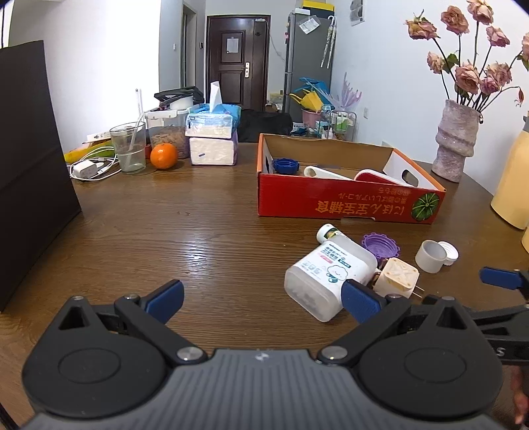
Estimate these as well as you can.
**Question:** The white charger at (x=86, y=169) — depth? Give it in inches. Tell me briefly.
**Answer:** Maybe 18.2 inches.

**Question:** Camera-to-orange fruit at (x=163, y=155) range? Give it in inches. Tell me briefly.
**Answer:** Estimated at 19.5 inches.

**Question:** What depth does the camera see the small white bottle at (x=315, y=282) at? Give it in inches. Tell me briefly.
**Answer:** Approximately 8.6 inches.

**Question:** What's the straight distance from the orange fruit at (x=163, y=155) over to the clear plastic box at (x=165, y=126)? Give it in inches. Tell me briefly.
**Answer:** Close to 3.5 inches.

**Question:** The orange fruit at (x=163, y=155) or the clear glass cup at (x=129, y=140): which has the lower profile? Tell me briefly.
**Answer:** The orange fruit is less tall.

